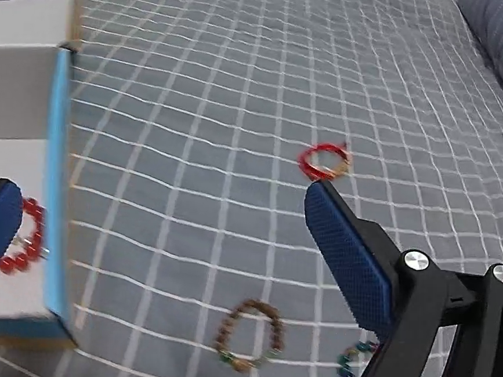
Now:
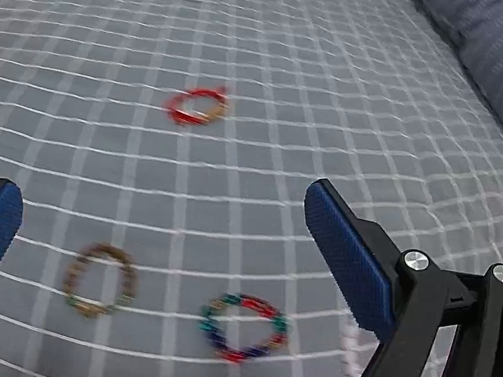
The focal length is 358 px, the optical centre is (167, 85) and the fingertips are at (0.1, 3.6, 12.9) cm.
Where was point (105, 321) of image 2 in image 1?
[255, 373]
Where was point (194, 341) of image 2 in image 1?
out of view
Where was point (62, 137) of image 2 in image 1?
[200, 186]
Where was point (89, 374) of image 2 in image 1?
out of view
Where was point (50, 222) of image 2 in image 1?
[199, 278]
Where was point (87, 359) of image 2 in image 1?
out of view
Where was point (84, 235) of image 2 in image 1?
[233, 291]
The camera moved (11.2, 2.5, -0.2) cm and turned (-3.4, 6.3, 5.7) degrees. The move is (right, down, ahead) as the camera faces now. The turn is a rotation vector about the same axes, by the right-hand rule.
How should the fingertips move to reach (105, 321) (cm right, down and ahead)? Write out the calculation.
Same point in image 1: (255, 373)
Lens distortion: too large to triangulate
Estimated depth: about 22.3 cm
Right of the camera: about -4.6 cm
Down from the camera: about 17.6 cm
From the fingertips = (right, down, depth) - fingertips = (-4.6, 17.6, 22.3) - (0.1, 3.6, 12.9) = (-4.7, 14.0, 9.4) cm
Between the fingers? no
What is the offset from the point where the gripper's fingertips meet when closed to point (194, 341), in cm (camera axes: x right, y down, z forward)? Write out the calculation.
Same point in image 1: out of view, so can't triangulate
Estimated depth: about 21.5 cm
Right of the camera: about 2.0 cm
Down from the camera: about 19.0 cm
From the fingertips = (right, down, depth) - fingertips = (2.0, 19.0, 21.5) - (0.1, 3.6, 12.9) = (1.9, 15.4, 8.6) cm
Between the fingers? no
